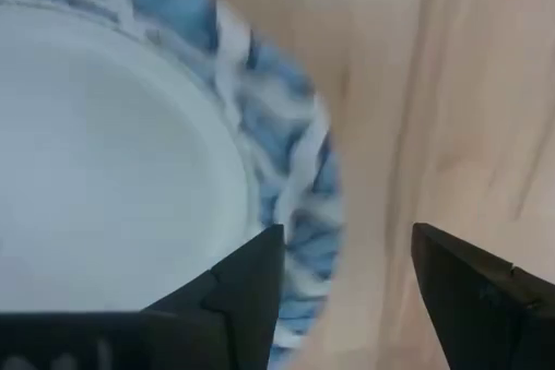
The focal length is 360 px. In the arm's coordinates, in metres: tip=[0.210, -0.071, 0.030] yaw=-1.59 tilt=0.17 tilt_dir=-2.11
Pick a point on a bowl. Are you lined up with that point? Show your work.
Bowl: pixel (128, 151)
Spot straight below the gripper: (331, 191)
Offset right in the image ≈ -0.072 m
Offset up in the image ≈ 0.016 m
Image right, in the arm's axes = (cos(yaw), sin(yaw)) = (cos(-1.59), sin(-1.59)) = (-0.019, -1.000)
Image up, in the arm's axes = (-sin(yaw), cos(yaw)) = (1.000, -0.019)
Move = offset right × image right + offset up × image up = -0.072 × (-0.019, -1.000) + 0.016 × (1.000, -0.019) = (0.017, 0.072) m
New position = tip + move = (0.210, -0.071) + (0.017, 0.072) = (0.227, 0.001) m
Length of the move = √(0.017² + 0.072²) = 0.074 m
Lined up (within 0.02 m)? 0.074 ≥ 0.02, so no
